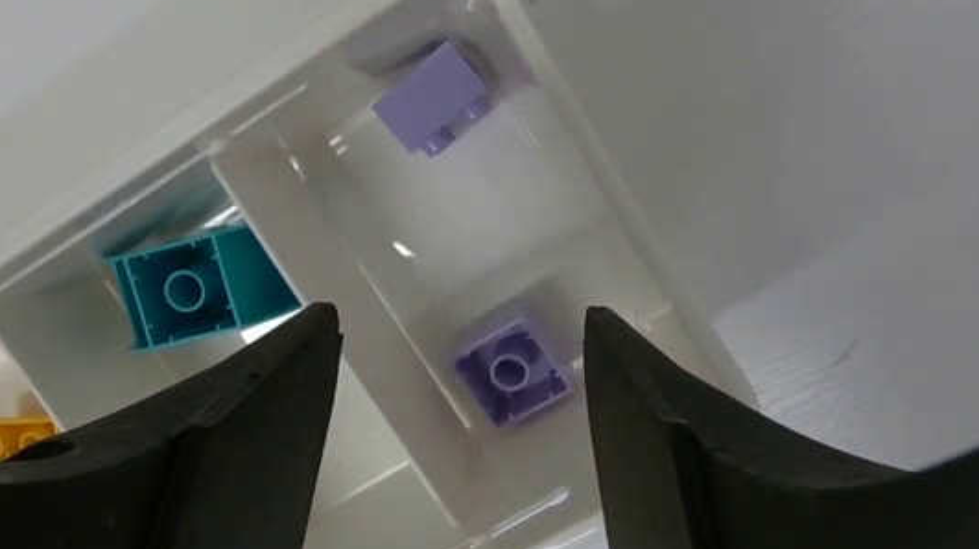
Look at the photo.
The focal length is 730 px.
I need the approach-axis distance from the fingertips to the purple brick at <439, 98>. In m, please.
0.094 m
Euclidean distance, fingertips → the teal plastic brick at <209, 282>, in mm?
113 mm
